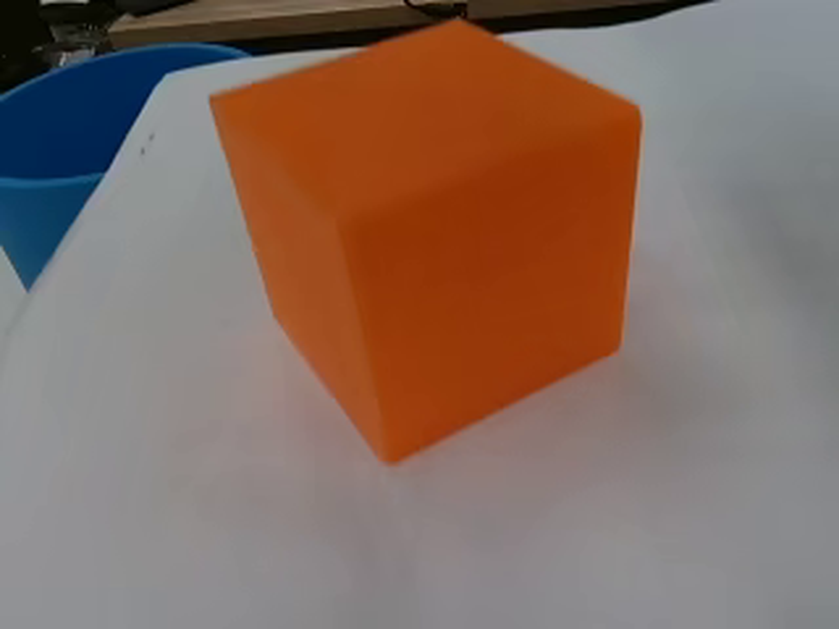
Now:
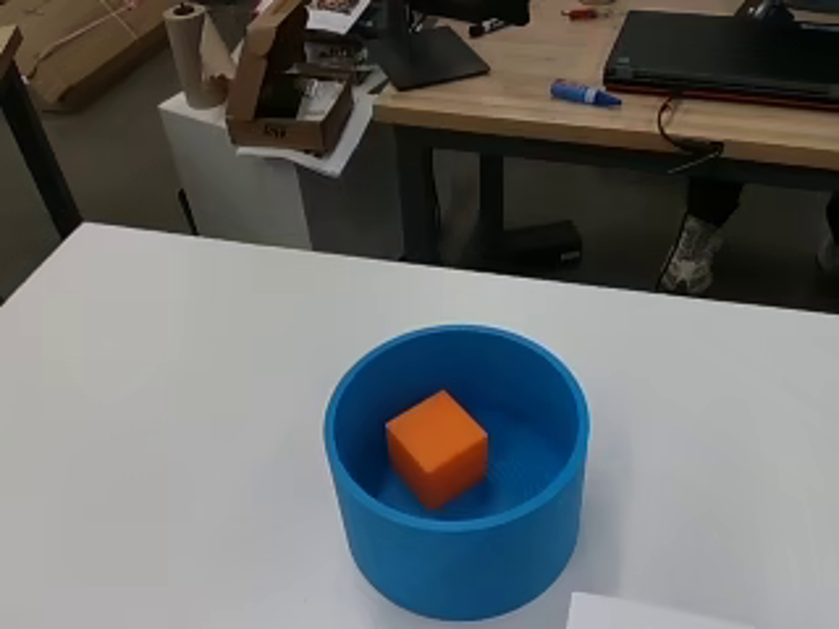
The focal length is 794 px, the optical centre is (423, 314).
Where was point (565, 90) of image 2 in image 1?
out of view
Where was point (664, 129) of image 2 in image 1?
[409, 1]
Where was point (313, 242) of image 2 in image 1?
hidden
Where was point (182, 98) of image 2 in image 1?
out of view
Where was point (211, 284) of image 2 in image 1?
out of view
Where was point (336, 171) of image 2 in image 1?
hidden
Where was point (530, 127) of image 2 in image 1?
[277, 23]
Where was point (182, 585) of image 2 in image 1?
out of view
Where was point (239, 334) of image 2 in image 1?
out of view
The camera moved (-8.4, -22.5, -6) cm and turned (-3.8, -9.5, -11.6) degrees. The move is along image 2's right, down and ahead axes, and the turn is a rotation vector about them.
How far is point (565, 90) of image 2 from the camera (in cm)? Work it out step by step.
Same point in image 1: out of view, so can't triangulate
Estimated depth ≈ 119.9 cm
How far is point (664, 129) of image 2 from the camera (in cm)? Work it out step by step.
Same point in image 1: (409, 1)
Lens distortion: small
Corrected for the turn = (409, 1) rotated by (3.8, 9.5, 11.6) degrees = (614, -50)
Shift in y = -50 − 129 = -179 px
Pixels from centre = -50 − 314 = -364 px
Depth = (focal length × move down − pixels from centre × move ahead) / shift = (794 × (-22.5) − (-364) × (-6)) / (-179) = (-17865 − 2184) / (-179) = -20049 / (-179) = 112.0 cm
